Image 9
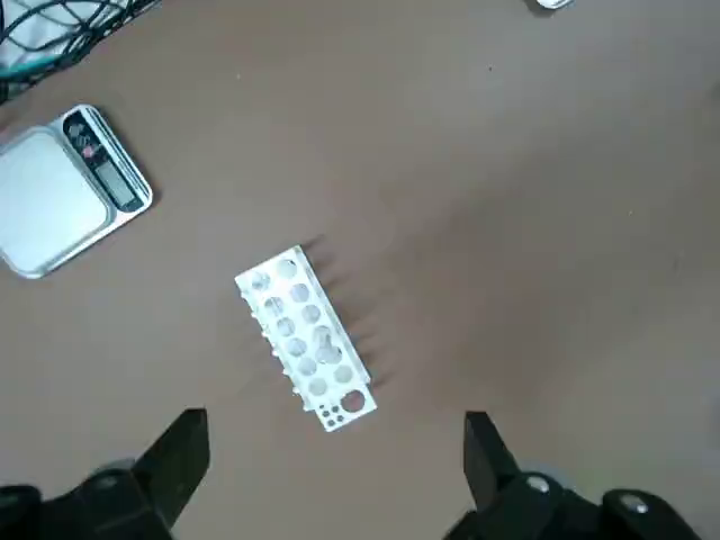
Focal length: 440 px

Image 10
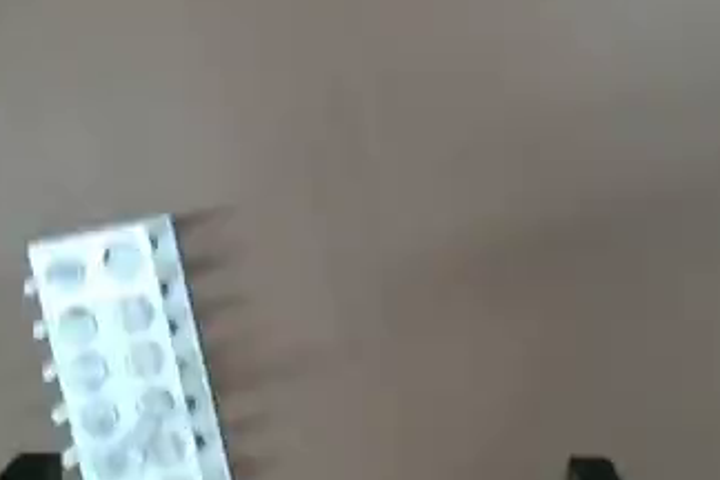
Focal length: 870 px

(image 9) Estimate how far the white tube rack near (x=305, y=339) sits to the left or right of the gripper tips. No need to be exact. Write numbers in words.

left by sixty-five millimetres

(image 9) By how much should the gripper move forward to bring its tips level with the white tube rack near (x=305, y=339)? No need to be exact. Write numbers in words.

three hundred fifty-eight millimetres

